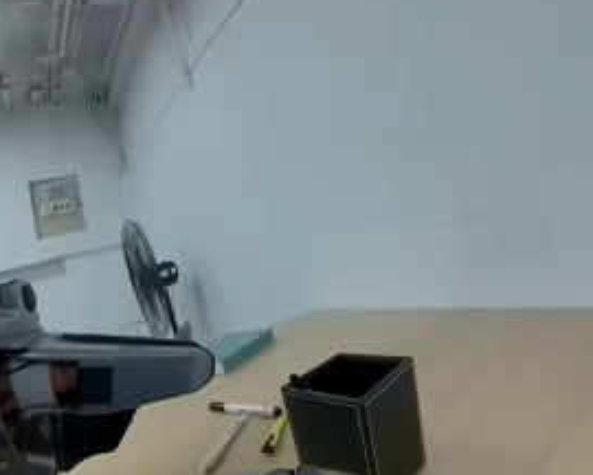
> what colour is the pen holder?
black with pale stitching
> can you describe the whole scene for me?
an open-topped square container stands on a pale wooden table, with some pens and markers lying beside it. part of a gripper pokes in from the left, and there's a fan behind it near the wall. pipes run along the ceiling in the top left corner.
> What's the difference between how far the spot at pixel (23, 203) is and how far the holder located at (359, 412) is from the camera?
~2.351 m
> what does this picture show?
a robot's gripper is over a light wooden table with a pen holder and a few pens on it, next to a plain wall.
